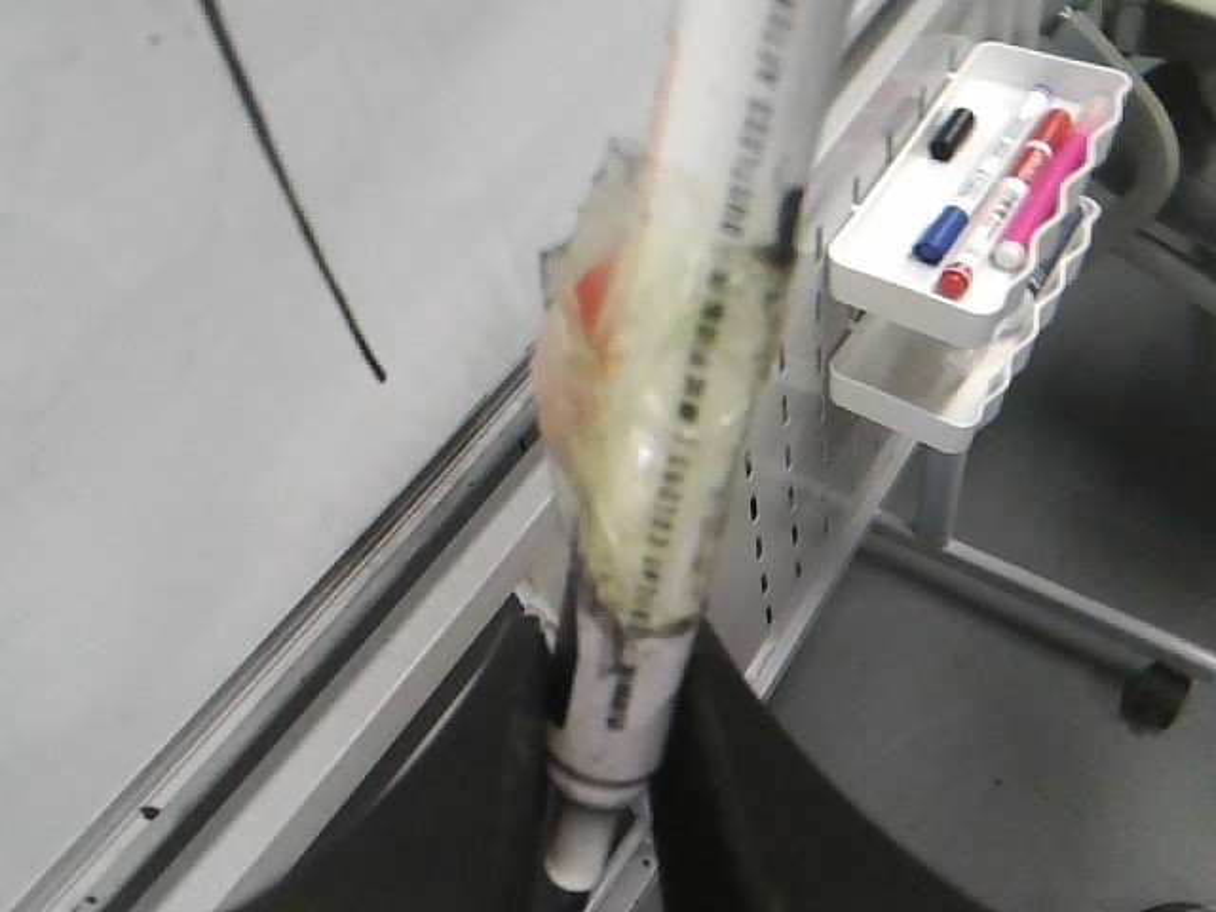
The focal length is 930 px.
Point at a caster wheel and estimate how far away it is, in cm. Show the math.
Position in the image: (1148, 696)
Edge pixels: (1136, 732), (1169, 667)
Size in the image = sqrt((1169 - 1136)^2 + (732 - 667)^2) = 73 px
Physical size: about 7.5 cm
Depth = focal length * physical size / size in the image = 930 * 7.5 / 73 = 95.5 cm
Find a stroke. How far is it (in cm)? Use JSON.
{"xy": [293, 200], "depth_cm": 18.7}
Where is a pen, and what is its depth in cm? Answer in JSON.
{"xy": [1036, 160], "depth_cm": 49.6}
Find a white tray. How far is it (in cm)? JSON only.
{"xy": [859, 261], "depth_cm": 46.7}
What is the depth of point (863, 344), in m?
0.545
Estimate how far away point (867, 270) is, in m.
0.461
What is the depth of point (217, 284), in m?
0.180
